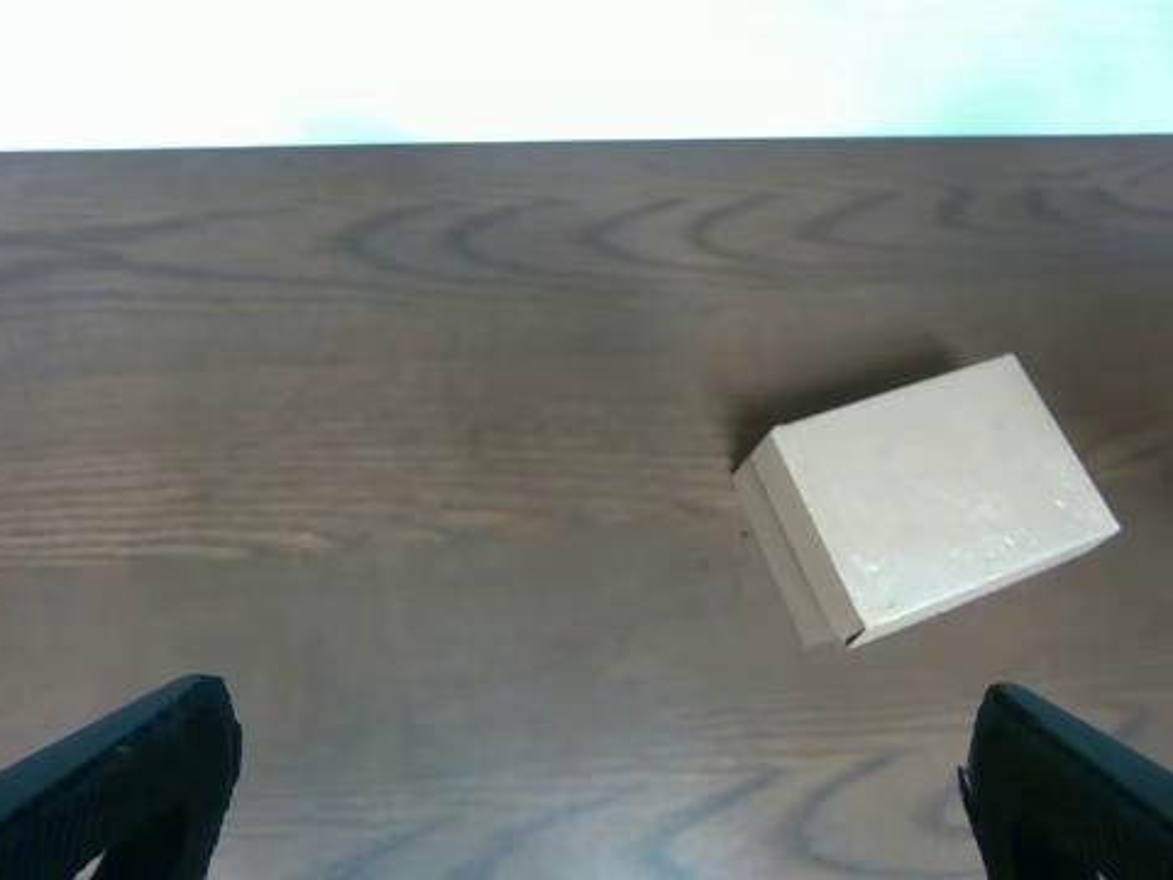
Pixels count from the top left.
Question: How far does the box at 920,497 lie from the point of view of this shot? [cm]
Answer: Approximately 50.9 cm.

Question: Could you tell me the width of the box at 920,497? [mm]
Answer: Approximately 140 mm.

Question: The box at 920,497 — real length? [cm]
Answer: Approximately 21.6 cm.

